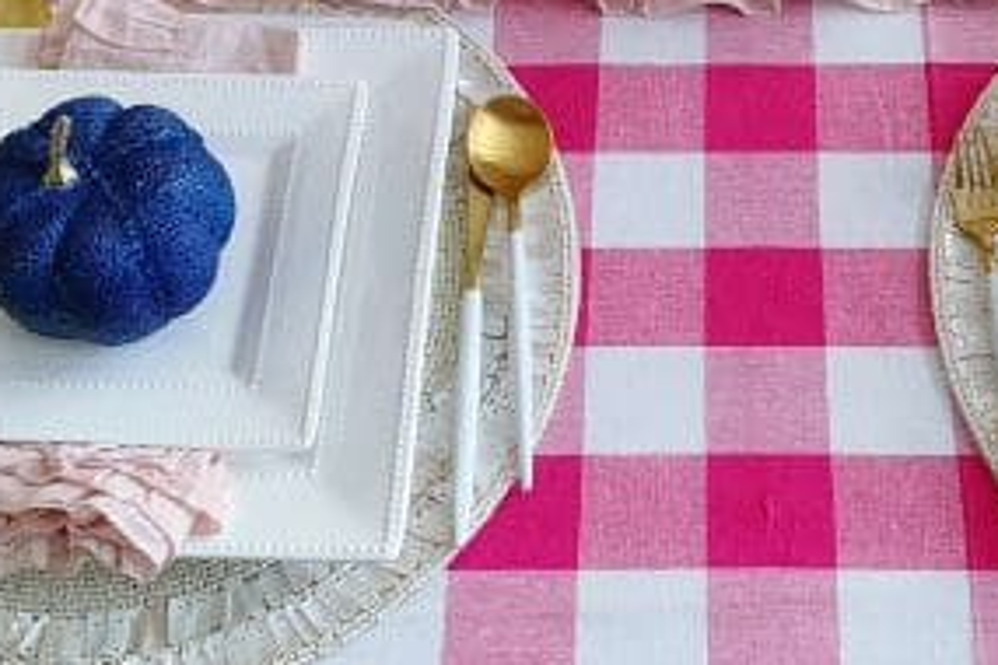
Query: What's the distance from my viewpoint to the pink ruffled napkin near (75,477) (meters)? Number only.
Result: 1.054
